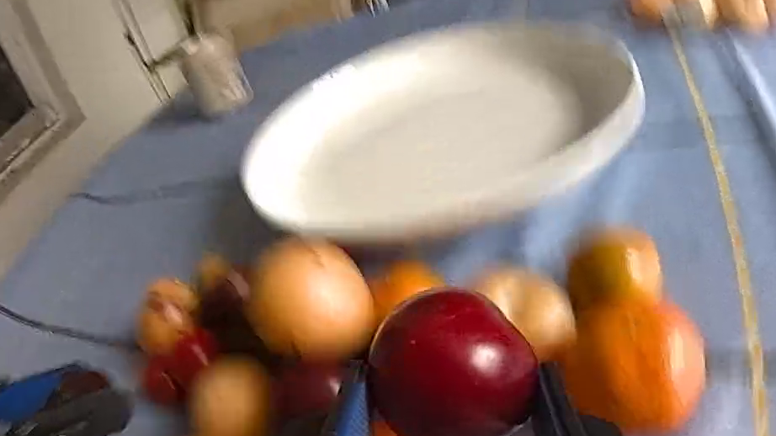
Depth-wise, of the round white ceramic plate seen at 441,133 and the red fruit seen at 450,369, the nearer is the red fruit.
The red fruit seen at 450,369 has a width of 39 mm.
